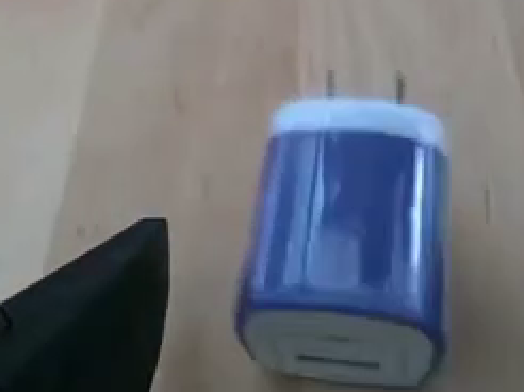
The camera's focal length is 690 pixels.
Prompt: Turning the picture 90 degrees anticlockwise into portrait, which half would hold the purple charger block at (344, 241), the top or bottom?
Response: top

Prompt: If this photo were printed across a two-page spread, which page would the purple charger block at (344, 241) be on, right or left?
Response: right

